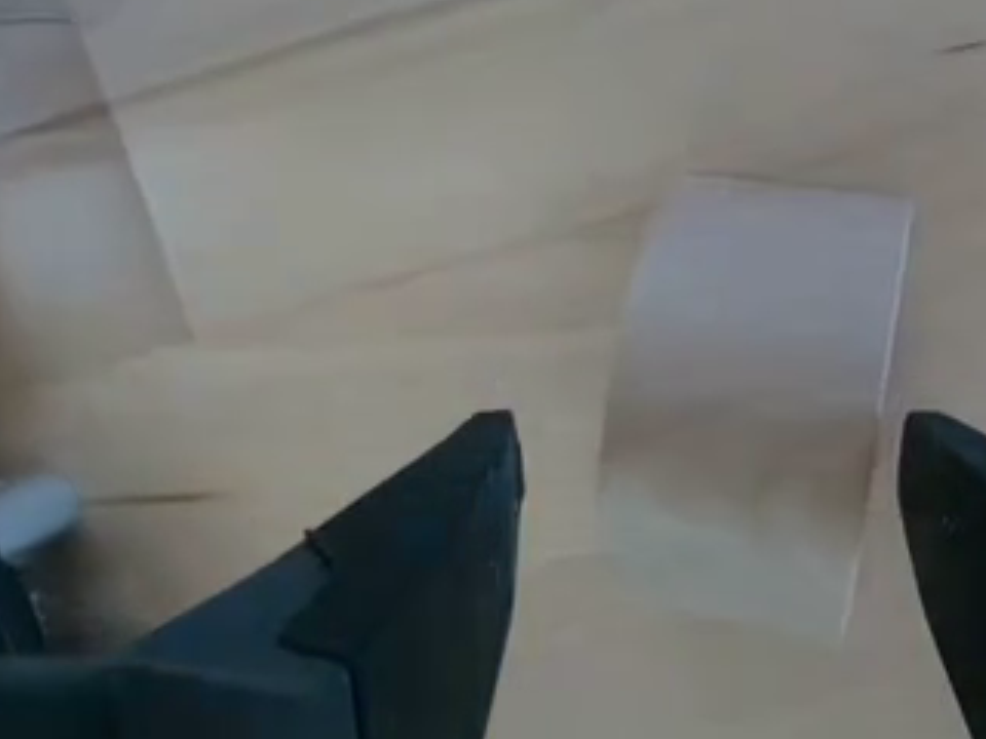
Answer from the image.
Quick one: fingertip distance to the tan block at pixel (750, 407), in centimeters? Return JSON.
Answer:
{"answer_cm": 1.4}
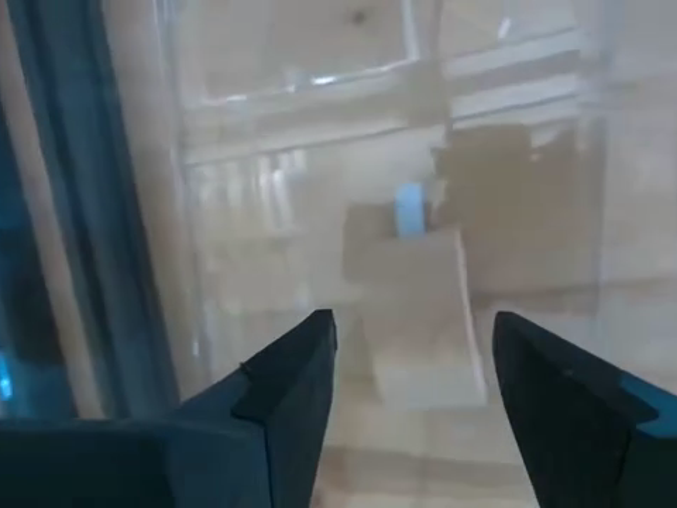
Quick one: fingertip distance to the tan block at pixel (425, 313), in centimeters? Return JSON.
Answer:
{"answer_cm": 5.1}
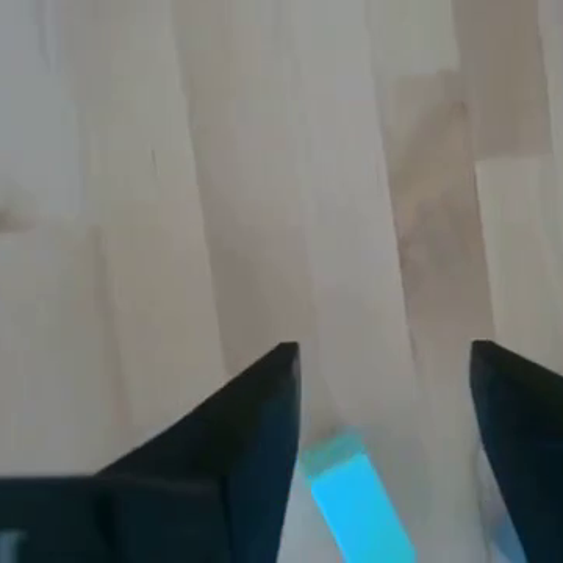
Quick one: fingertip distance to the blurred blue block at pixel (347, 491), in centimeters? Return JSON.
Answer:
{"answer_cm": 13.5}
